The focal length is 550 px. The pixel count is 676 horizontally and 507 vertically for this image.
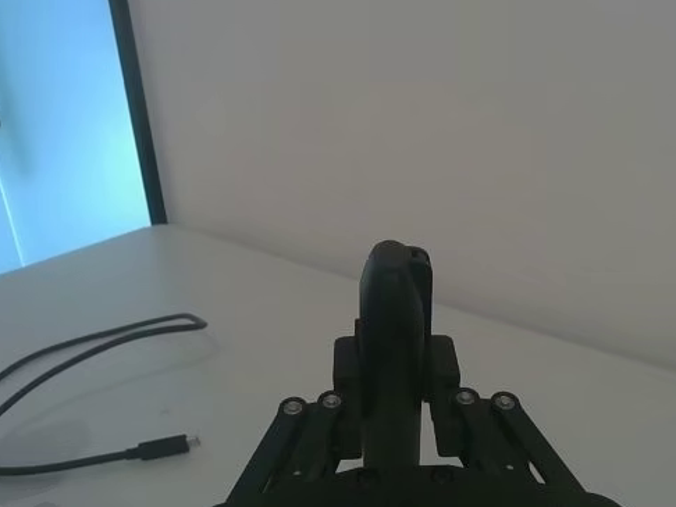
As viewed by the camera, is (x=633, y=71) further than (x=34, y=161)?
No

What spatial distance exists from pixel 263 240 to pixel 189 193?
13.9 cm

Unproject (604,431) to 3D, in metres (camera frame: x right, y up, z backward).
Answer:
(0.142, -0.095, -0.286)

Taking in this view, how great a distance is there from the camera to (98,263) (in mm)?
572

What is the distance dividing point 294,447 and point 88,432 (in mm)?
248

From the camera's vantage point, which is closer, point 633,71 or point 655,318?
point 633,71

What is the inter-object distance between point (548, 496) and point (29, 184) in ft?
3.899

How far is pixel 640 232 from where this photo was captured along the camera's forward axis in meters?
0.349

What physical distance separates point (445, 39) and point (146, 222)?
557 millimetres

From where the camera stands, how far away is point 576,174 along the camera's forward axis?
0.364 metres

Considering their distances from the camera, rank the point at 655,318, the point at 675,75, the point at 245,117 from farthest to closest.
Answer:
the point at 245,117 > the point at 655,318 > the point at 675,75

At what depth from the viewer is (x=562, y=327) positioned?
0.408 m

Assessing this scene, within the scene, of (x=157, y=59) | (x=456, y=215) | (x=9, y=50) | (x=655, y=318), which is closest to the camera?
(x=655, y=318)

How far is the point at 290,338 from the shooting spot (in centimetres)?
40.0

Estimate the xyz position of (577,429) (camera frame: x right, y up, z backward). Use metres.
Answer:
(0.129, -0.095, -0.289)

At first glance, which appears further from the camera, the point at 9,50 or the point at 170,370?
the point at 9,50

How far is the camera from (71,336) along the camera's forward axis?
0.435m

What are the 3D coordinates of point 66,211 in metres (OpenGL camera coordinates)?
(-0.491, 0.076, -1.010)

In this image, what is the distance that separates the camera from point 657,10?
301 mm

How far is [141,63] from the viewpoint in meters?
0.672

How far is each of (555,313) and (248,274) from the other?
27.5cm

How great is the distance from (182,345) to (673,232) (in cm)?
34.3

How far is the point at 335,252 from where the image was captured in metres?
0.550
